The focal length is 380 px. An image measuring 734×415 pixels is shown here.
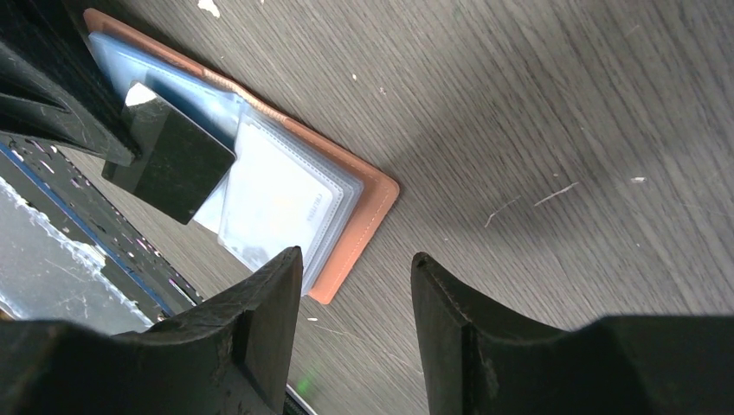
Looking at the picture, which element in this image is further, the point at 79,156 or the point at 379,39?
the point at 79,156

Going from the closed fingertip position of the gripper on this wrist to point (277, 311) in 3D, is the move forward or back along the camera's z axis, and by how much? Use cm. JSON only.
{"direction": "back", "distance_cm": 4.5}

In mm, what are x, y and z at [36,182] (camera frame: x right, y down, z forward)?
(-264, -24, 300)

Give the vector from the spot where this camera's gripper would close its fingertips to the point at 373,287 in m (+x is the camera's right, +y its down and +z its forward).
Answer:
(0.009, 0.023, 0.054)

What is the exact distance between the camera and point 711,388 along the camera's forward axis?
3.1cm

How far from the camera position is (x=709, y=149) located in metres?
0.108

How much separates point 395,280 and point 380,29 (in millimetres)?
119

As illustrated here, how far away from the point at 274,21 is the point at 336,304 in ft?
0.511

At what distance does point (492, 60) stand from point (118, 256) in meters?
0.331

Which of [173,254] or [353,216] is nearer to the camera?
[353,216]

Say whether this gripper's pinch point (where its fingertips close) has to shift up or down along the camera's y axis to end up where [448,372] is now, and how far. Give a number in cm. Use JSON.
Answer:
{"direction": "down", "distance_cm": 1.8}

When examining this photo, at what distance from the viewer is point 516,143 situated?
0.130 m

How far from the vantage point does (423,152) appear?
0.481 feet

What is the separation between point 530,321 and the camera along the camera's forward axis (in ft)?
0.256

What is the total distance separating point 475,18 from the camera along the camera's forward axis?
11.4 cm

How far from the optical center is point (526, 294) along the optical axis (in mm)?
164

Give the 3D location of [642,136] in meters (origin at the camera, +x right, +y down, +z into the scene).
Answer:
(0.085, -0.023, 0.113)

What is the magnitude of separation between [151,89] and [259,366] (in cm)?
14.0

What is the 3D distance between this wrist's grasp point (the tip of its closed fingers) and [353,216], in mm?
29

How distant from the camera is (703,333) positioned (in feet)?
0.110

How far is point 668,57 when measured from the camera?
100mm

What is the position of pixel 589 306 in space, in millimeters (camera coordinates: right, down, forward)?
(94, 39, 154)

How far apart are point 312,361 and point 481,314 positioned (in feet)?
0.742

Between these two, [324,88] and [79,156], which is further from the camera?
[79,156]

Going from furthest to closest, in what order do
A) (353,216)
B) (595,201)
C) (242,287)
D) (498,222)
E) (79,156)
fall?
(79,156), (353,216), (498,222), (595,201), (242,287)

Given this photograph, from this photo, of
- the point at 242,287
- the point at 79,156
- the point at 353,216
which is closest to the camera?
the point at 242,287

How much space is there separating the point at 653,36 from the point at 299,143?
12.2cm
